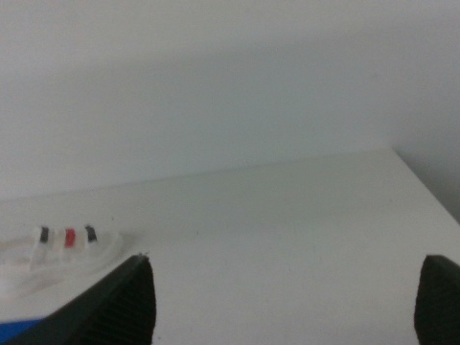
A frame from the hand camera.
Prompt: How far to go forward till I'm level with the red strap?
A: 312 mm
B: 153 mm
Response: A

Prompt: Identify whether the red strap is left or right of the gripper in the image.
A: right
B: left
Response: B

